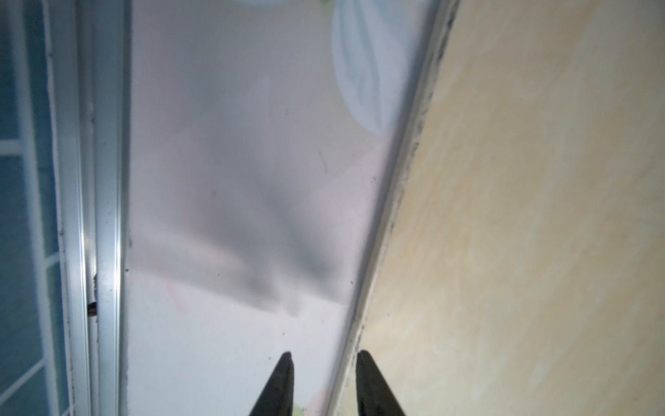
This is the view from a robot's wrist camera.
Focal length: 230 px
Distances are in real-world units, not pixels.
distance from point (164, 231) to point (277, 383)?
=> around 2.9 in
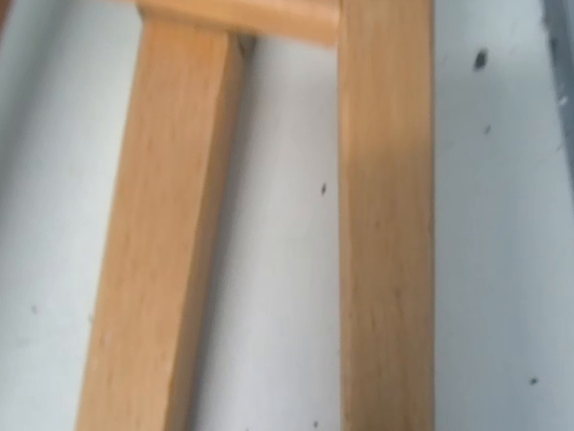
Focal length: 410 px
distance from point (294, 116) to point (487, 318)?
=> around 2.8 in
